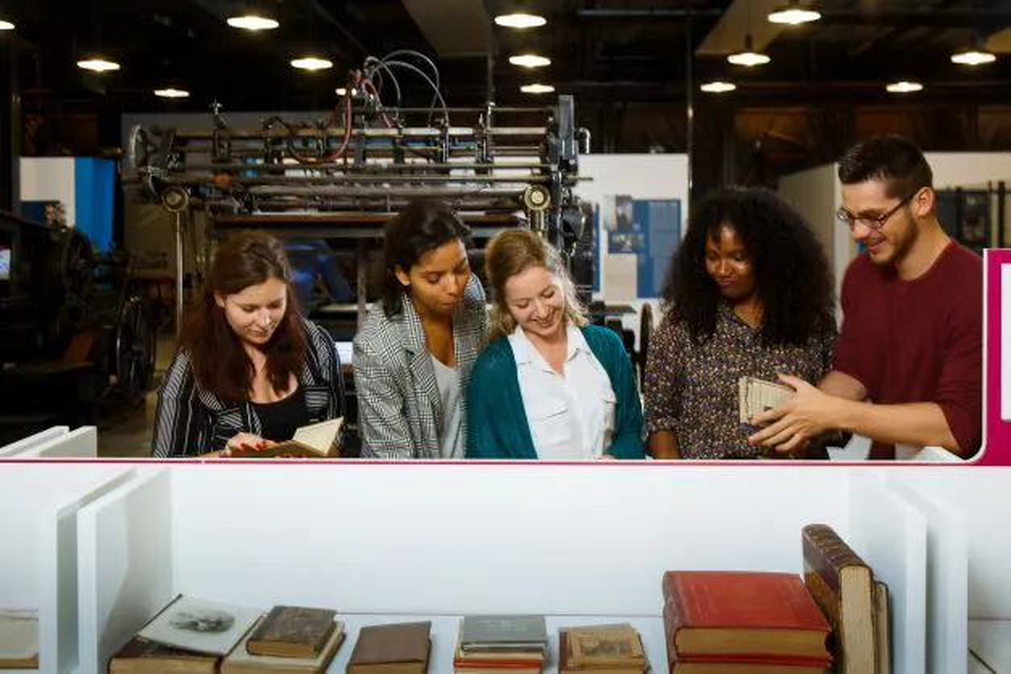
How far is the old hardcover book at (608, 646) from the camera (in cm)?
169.8
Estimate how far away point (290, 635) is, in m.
1.715
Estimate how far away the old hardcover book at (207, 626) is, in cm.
176.4
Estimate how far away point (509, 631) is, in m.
1.729
